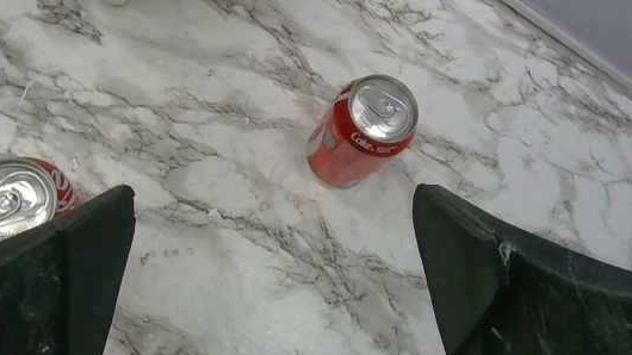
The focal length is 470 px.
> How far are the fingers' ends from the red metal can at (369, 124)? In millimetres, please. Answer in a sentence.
The separation between the fingertips and the red metal can at (369, 124) measures 197 mm.
